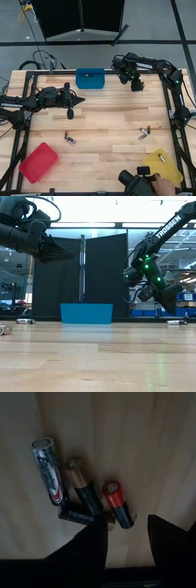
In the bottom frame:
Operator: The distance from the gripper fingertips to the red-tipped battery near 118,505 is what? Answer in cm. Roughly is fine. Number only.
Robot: 3
